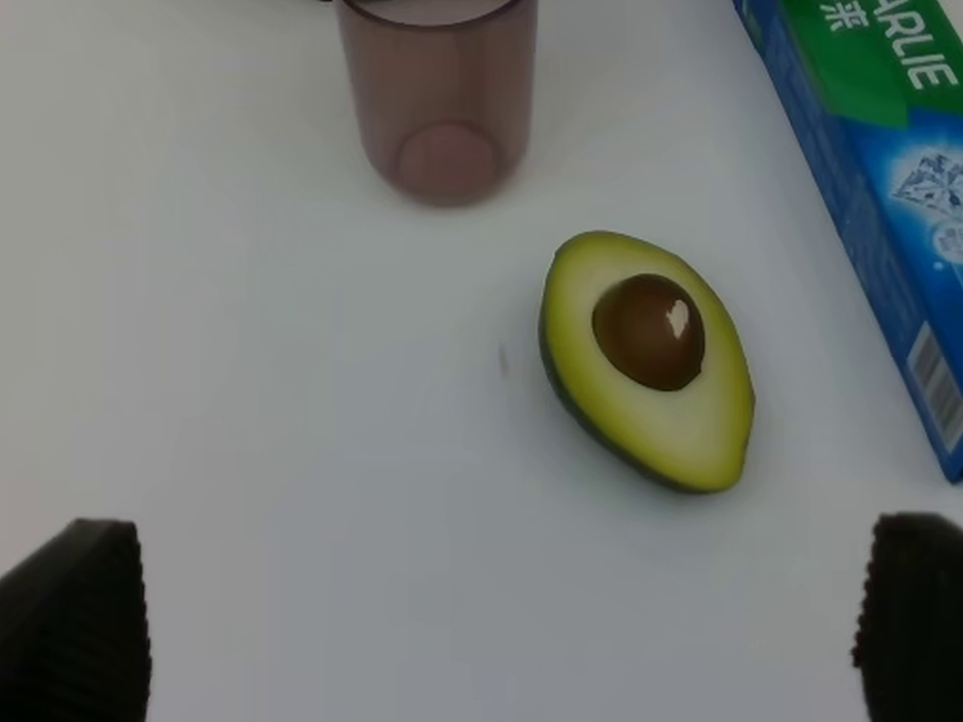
**Question:** Is the avocado skinnier than 4 cm?
**Answer:** no

**Question:** Relative to the blue-green toothpaste box at column 952, row 227, which way is the avocado in the photo: right or left?
**Answer:** left

**Question:** Compared to the avocado, is the blue-green toothpaste box at column 952, row 227 down or up on screen?
**Answer:** up

